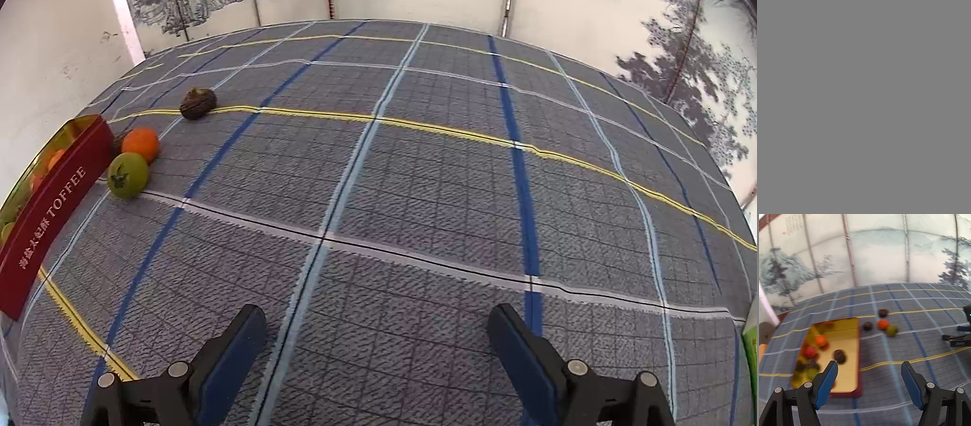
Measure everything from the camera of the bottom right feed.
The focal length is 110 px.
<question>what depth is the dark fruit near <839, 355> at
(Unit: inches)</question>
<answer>11.6 inches</answer>
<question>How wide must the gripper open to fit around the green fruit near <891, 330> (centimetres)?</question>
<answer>4.0 centimetres</answer>
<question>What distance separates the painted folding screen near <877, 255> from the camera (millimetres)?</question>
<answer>795 millimetres</answer>
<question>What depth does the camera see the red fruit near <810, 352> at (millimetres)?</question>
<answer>305 millimetres</answer>
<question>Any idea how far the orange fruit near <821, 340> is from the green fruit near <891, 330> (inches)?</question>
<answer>8.8 inches</answer>
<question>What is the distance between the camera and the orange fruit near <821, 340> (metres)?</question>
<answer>0.331 metres</answer>
